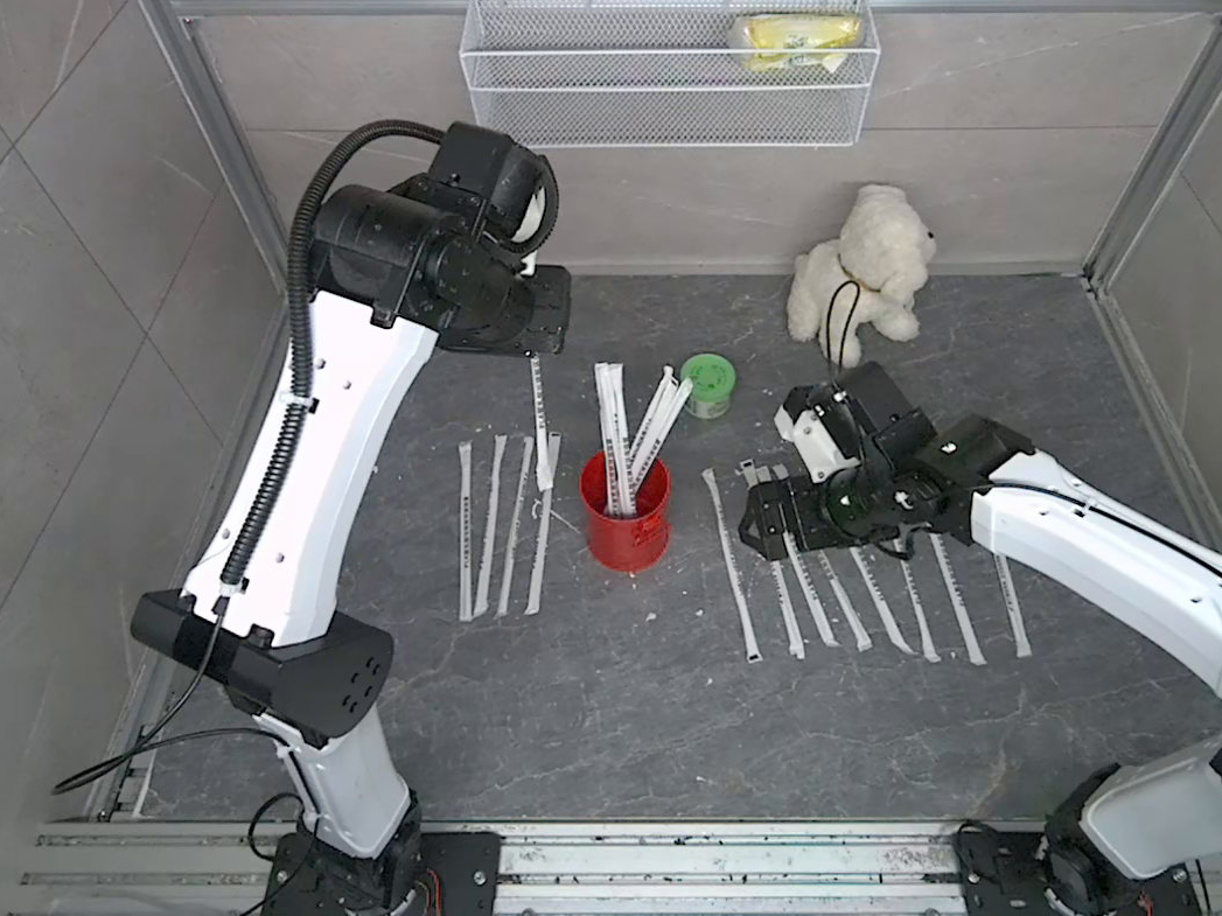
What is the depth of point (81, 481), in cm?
82.5
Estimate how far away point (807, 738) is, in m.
0.833
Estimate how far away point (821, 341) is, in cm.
112.9
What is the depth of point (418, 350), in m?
0.465
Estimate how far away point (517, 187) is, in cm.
53.6
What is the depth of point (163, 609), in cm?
43.6
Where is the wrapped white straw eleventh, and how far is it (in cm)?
(496, 477), 100.8 cm
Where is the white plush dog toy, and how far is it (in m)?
(881, 251), 0.993 m
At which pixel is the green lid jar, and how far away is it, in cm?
(713, 376), 105.1 cm
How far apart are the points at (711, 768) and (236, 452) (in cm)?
71.4
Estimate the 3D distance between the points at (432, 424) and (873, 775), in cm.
63.1
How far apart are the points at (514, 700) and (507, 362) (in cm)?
43.9
